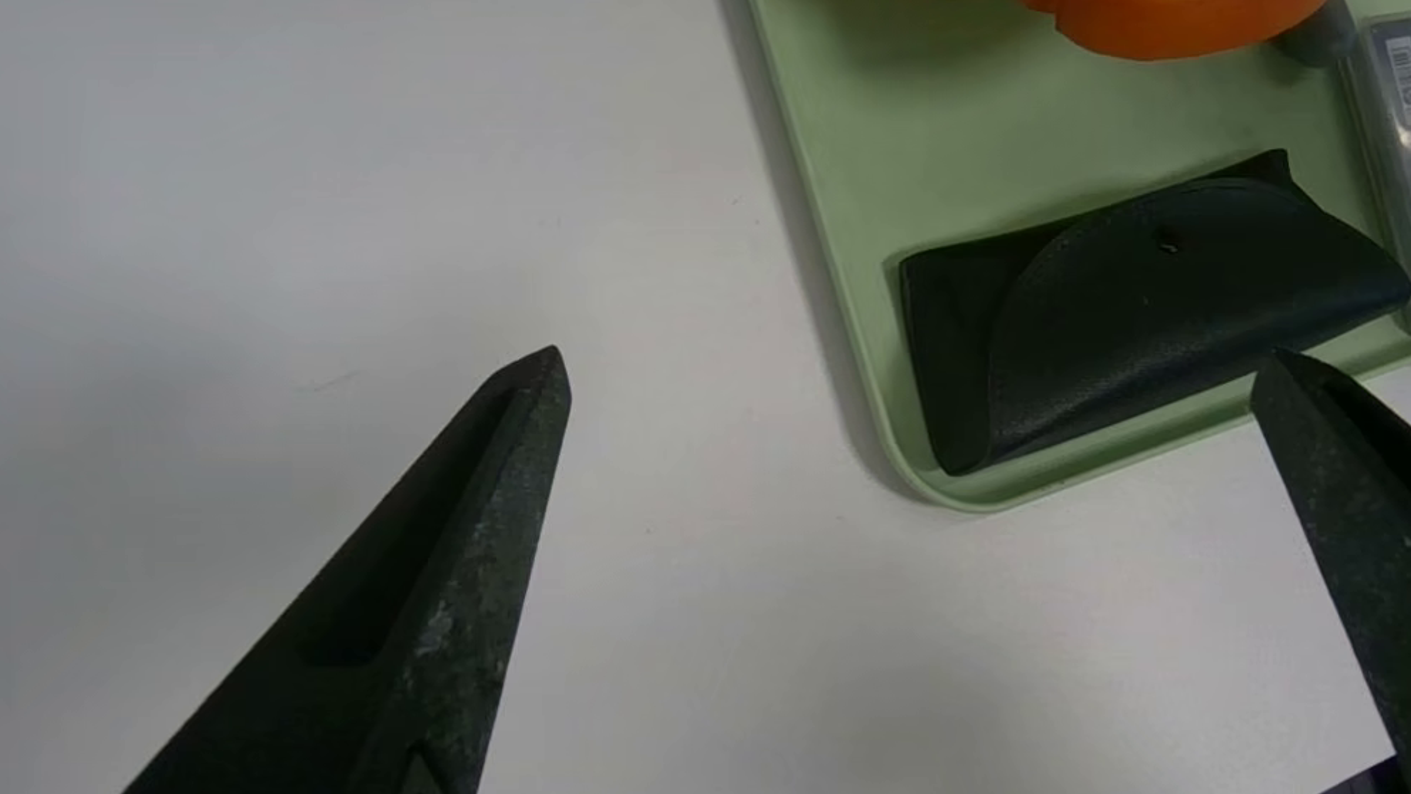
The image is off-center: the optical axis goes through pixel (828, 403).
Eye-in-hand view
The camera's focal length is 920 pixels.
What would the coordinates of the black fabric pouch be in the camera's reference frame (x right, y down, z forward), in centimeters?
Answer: [7.9, -2.7, 28.1]
